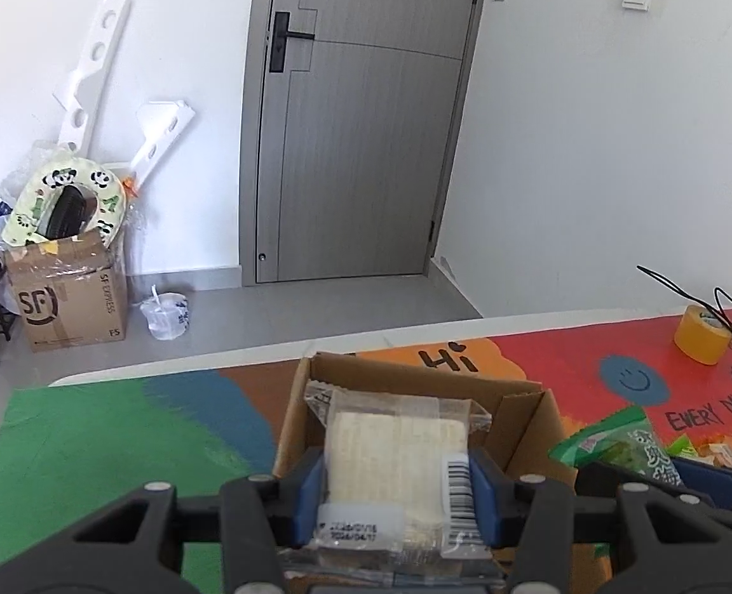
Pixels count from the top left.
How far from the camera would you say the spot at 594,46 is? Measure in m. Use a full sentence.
The distance between the lens and the spot at 594,46 is 1.126 m.

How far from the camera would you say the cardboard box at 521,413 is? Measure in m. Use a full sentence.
The distance between the lens and the cardboard box at 521,413 is 0.289 m.

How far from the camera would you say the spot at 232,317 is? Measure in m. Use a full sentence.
The distance between the lens and the spot at 232,317 is 1.772 m.

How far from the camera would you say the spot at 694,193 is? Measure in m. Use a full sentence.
The distance between the lens and the spot at 694,193 is 0.889 m.

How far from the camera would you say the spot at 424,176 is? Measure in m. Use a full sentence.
The distance between the lens and the spot at 424,176 is 1.990 m.

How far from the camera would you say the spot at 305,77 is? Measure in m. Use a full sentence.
The distance between the lens and the spot at 305,77 is 1.621 m.

